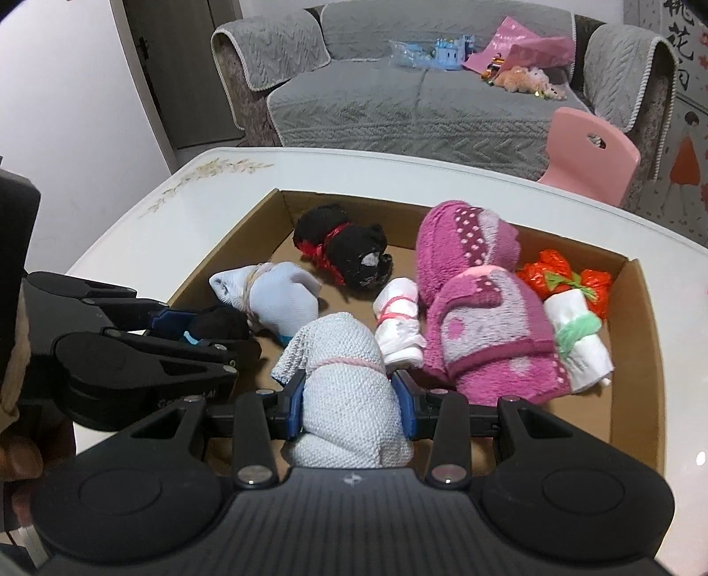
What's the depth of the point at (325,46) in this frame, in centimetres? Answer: About 123.5 cm from the camera.
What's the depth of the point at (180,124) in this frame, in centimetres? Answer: About 195.5 cm from the camera.
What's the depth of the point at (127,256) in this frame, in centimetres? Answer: About 35.7 cm from the camera.
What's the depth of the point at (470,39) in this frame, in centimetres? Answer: About 94.6 cm from the camera.
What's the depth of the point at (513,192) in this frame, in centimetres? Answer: About 32.5 cm from the camera.
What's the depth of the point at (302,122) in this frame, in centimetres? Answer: About 105.8 cm from the camera.
